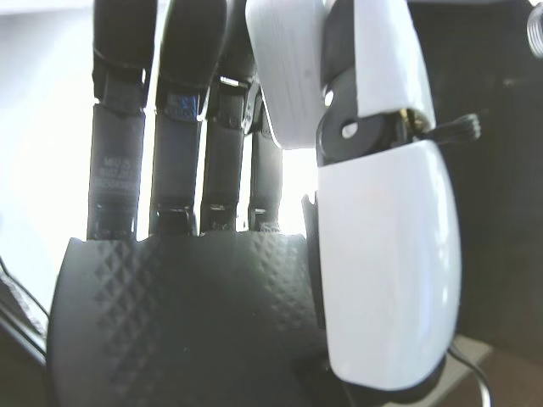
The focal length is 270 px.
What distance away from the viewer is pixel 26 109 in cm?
29.1

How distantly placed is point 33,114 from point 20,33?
8.4 cm

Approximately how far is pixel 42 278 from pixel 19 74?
10.02 inches

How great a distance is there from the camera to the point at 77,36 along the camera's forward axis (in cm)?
28.5

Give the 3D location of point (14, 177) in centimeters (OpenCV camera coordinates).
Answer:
(-31.2, -4.9, 30.9)

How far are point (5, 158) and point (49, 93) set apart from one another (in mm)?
93

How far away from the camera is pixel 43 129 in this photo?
11.92 inches

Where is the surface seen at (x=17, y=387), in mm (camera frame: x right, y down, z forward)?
(-363, 241, 354)

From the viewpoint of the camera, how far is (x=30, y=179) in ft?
1.03

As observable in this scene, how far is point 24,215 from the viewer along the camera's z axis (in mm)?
324

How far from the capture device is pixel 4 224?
32.1 centimetres

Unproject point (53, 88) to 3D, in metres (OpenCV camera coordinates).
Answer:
(-0.252, -0.149, 0.293)

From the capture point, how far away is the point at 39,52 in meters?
0.28

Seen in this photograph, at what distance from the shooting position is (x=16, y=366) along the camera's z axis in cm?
35.0

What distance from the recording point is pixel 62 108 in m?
0.30

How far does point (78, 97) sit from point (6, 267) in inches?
9.48

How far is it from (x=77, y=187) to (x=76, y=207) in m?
0.03
